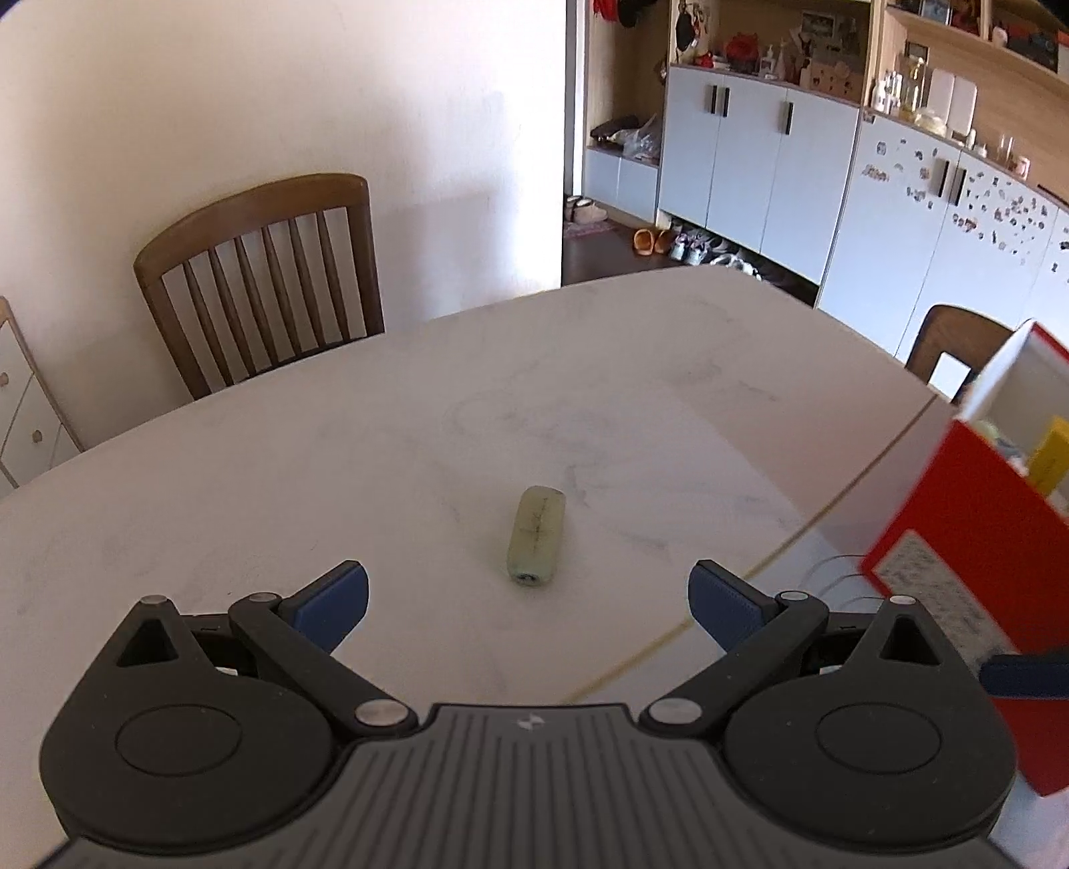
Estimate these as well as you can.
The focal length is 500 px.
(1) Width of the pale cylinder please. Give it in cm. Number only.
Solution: 2.4
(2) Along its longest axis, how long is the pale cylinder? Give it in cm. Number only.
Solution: 5.0
